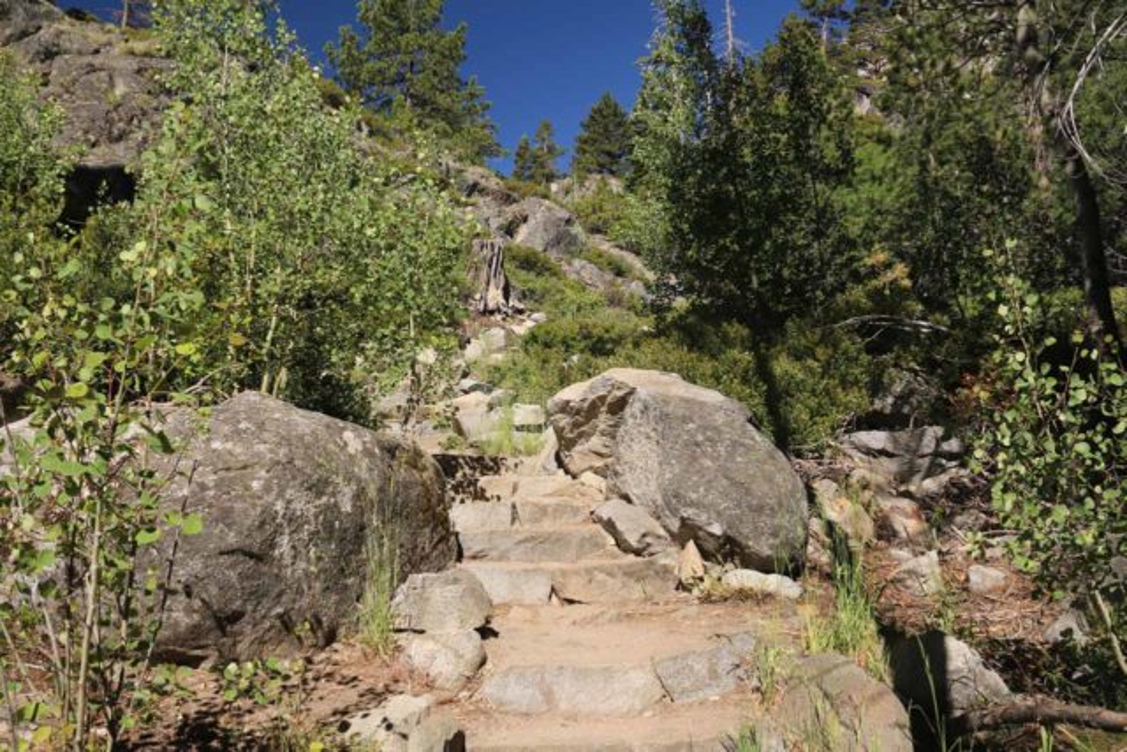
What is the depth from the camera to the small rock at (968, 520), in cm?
709.0
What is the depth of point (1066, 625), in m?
4.570
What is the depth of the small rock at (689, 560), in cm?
606.2
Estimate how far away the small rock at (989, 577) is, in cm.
572.9
